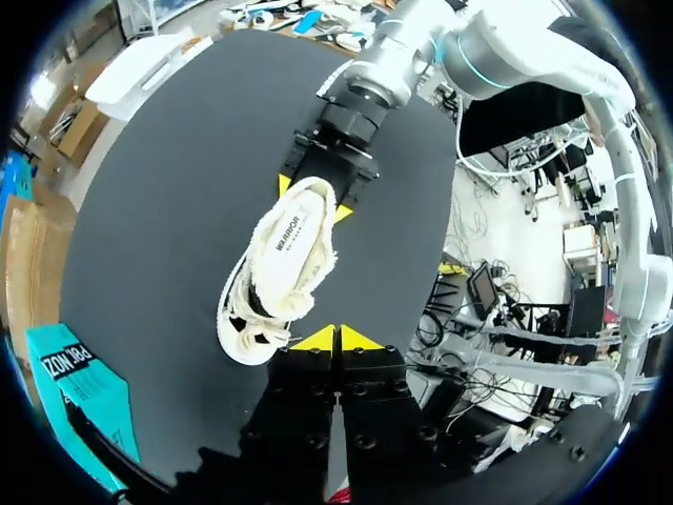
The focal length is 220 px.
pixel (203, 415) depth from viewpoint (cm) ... 23.2
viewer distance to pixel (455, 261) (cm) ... 133.5
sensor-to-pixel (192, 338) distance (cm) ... 25.3
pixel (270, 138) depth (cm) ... 32.4
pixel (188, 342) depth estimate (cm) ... 24.9
